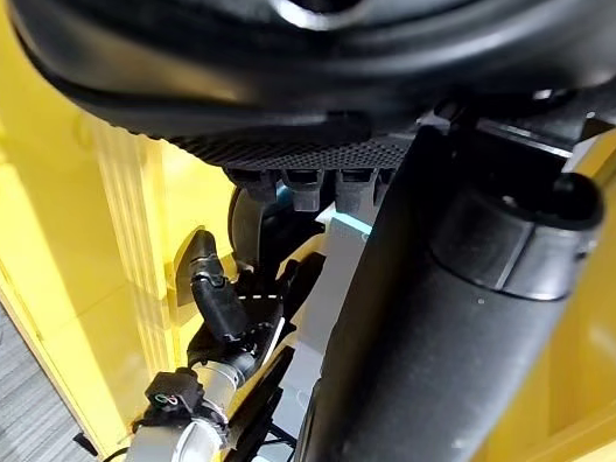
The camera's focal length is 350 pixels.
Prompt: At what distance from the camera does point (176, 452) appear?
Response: I'd estimate 29.6 cm.

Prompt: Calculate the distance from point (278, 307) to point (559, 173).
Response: Roughly 38.2 cm.

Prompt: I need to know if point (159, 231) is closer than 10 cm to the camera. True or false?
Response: false

